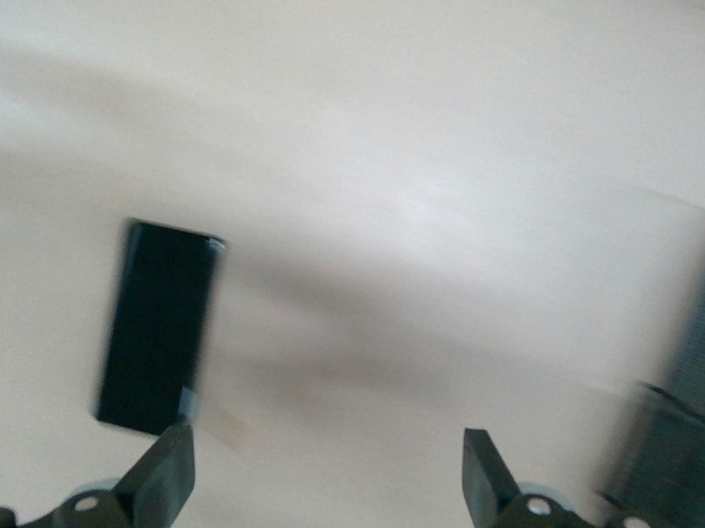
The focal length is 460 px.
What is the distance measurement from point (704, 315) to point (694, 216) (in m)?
0.070

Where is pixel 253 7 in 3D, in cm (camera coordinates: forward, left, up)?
(32.7, 7.0, 18.2)

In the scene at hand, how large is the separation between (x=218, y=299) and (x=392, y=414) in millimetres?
155

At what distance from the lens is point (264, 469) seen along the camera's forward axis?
1.136 ft

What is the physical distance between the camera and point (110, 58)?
335 millimetres

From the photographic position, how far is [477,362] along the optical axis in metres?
0.331

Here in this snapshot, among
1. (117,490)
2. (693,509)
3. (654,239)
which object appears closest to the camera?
(117,490)

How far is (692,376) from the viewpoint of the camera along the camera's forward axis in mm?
300

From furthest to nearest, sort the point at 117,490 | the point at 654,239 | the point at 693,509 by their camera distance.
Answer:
the point at 654,239 > the point at 693,509 > the point at 117,490

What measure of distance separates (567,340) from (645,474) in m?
0.103

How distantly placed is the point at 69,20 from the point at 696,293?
491 millimetres

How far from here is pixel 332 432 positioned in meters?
0.341

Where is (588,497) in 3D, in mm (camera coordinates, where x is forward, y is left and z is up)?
(331, -176, -175)

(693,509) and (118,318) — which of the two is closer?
(693,509)

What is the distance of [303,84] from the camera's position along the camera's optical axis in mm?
327

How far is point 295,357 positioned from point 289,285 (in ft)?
0.177

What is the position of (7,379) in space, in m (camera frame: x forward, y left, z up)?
(0.355, 0.267, -0.090)

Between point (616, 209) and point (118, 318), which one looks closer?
point (616, 209)

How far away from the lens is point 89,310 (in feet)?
1.141

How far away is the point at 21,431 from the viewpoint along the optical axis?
0.357 metres

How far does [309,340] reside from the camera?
338 mm

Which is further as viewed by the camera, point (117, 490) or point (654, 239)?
point (654, 239)

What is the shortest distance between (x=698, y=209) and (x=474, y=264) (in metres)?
0.161
